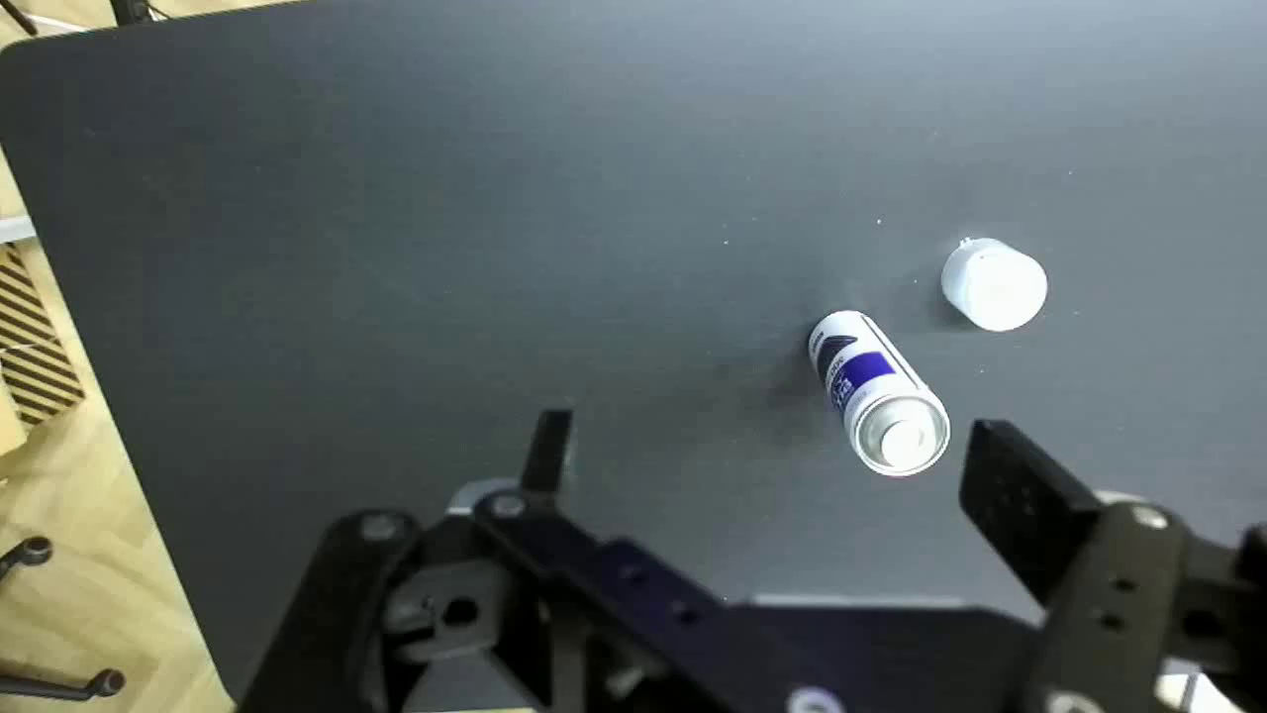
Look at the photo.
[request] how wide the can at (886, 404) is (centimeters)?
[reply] 6.2 cm
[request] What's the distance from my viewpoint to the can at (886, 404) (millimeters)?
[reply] 461 mm
